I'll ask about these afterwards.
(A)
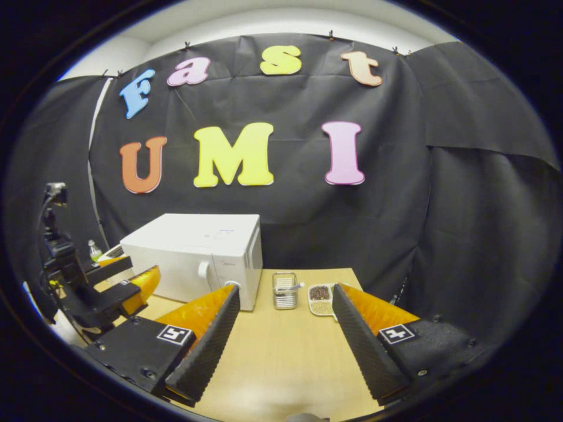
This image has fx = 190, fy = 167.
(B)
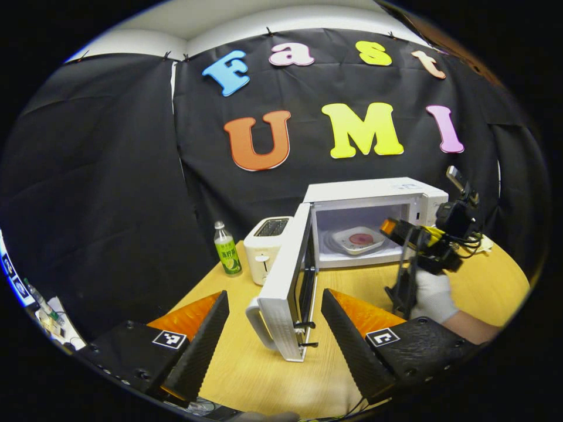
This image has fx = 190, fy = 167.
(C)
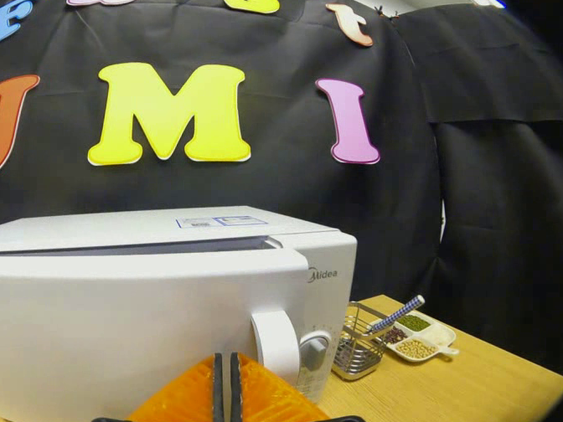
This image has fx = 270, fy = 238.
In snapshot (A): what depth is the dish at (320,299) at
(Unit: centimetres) 53.2 cm or so.
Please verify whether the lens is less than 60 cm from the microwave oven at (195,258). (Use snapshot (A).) Yes.
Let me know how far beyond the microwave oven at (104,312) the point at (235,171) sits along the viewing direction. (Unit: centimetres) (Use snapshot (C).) Something like 48.5 cm.
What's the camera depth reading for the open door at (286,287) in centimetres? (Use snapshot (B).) Looks like 17.0 cm.
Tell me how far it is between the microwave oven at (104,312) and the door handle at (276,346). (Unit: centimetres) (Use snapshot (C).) The distance is about 9.8 cm.
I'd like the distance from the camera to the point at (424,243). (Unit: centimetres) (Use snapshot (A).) That's 70.3 cm.
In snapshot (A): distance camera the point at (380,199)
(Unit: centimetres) Its depth is about 75.3 cm.
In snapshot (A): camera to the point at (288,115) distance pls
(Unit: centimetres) Roughly 70.7 cm from the viewpoint.
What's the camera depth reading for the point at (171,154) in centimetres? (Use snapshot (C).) The point at (171,154) sits about 52.8 cm away.
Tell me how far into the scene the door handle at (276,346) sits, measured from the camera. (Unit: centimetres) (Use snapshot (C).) 12.8 cm.
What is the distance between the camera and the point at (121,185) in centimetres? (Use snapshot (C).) It's 47.5 cm away.
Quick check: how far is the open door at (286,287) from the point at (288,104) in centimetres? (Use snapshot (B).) Looks like 83.3 cm.
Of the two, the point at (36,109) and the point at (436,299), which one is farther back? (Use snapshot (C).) Farther: the point at (436,299)
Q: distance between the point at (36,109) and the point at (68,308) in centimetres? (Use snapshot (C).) 56.6 cm or so.
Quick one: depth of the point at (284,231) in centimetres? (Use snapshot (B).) It's roughly 51.8 cm from the lens.
